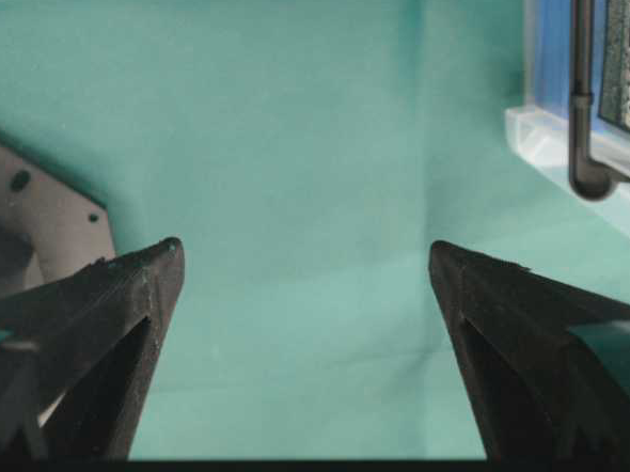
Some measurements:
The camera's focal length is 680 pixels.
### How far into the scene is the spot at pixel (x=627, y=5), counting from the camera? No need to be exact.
I'd estimate 28 cm.

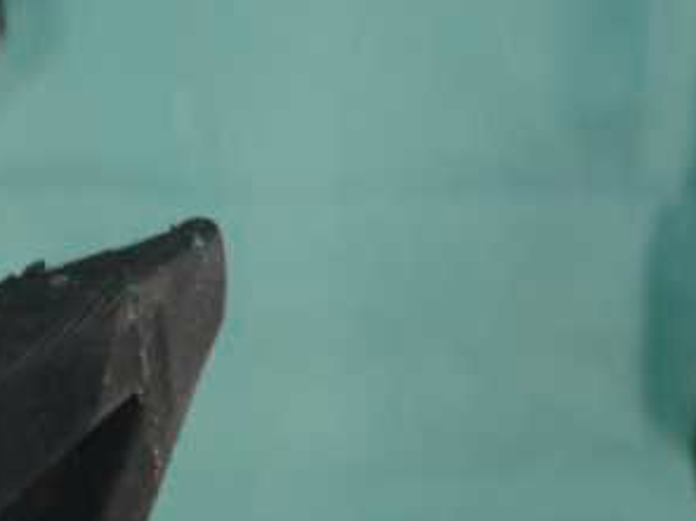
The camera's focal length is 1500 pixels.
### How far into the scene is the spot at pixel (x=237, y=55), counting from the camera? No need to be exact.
I'd estimate 43 cm.

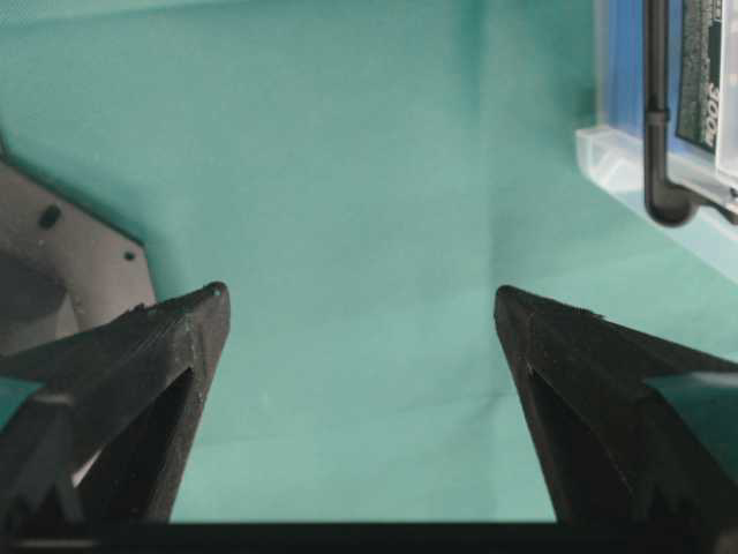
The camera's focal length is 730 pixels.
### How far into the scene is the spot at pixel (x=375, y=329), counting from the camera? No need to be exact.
I'd estimate 43 cm.

